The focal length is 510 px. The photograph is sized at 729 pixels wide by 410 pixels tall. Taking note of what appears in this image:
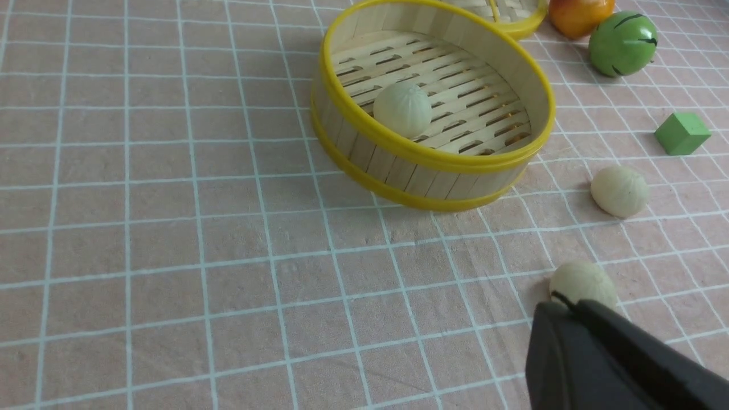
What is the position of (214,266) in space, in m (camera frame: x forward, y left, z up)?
(0.367, 0.109, -0.039)

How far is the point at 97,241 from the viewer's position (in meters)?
0.35

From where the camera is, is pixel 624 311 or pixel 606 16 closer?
pixel 624 311

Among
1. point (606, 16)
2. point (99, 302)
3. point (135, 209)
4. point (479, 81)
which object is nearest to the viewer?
point (99, 302)

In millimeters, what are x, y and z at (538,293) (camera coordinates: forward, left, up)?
(438, -145, -70)

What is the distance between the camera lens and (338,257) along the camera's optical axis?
0.40 meters

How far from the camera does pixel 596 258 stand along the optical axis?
1.586ft

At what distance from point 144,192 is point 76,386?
14.5cm

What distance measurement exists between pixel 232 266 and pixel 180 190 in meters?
0.08

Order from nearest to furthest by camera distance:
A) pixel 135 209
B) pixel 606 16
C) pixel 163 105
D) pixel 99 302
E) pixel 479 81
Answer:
1. pixel 99 302
2. pixel 135 209
3. pixel 163 105
4. pixel 479 81
5. pixel 606 16

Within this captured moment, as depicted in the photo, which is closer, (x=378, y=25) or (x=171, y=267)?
(x=171, y=267)

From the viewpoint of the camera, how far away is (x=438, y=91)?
1.612 feet

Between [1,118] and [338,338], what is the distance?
0.993ft

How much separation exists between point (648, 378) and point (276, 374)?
281 millimetres

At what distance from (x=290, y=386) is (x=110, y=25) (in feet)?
1.23

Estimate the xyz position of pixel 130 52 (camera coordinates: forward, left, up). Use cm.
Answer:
(46.7, 21.5, 14.4)

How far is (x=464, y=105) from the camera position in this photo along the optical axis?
0.48 metres

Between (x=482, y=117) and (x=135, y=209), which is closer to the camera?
(x=135, y=209)

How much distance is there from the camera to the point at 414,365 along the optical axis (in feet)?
1.20

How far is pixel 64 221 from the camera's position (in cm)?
35.6

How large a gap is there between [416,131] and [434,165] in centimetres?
4.3

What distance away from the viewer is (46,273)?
0.33 metres

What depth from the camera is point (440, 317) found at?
39.6cm
